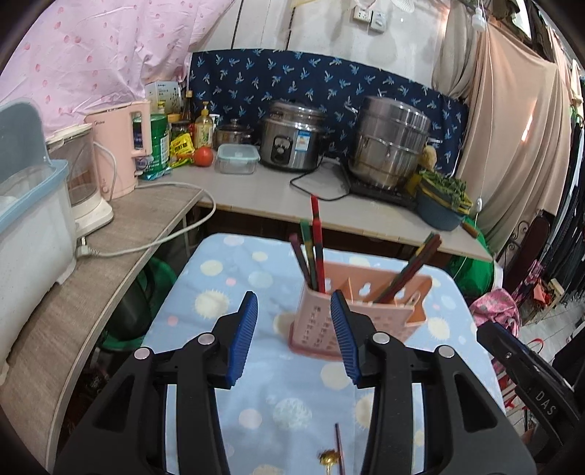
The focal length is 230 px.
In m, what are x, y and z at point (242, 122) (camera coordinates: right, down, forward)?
(-0.260, -0.585, 1.023)

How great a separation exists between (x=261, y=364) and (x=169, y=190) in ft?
1.61

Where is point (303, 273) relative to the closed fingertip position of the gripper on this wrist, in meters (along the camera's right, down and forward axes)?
(0.011, 0.002, 0.095)

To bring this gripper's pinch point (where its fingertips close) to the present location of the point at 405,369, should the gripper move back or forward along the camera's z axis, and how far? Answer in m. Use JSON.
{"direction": "back", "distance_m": 0.074}

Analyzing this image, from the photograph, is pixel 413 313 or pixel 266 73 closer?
pixel 413 313

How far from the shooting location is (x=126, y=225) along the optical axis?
0.39 metres

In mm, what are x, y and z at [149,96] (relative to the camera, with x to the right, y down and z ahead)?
(-612, -601, 672)

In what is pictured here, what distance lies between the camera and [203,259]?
1.486 feet

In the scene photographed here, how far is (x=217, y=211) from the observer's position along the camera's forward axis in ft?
2.07

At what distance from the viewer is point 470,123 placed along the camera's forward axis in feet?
2.50

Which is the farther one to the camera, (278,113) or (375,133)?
(278,113)

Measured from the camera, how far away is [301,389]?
0.27 m

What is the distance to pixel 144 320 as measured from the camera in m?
0.51

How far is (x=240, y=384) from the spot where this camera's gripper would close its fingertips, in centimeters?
22.7

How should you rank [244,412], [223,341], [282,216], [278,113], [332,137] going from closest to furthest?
1. [223,341]
2. [244,412]
3. [282,216]
4. [278,113]
5. [332,137]

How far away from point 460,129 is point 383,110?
616mm

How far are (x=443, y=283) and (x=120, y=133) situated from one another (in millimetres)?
934

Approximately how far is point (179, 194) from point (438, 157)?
3.709 ft

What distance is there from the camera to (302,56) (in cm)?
78.1

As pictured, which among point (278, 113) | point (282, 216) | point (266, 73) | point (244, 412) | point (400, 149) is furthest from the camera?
point (266, 73)

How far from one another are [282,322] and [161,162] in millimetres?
628

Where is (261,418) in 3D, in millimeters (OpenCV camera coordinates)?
(-42, 238, 223)

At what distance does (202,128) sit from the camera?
2.697 feet

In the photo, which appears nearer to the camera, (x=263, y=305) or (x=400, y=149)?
(x=263, y=305)

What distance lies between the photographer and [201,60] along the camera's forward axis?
78.9 centimetres

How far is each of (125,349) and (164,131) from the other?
0.64 m

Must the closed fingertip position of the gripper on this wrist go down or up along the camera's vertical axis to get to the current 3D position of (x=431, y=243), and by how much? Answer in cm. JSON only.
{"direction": "up", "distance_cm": 2.6}
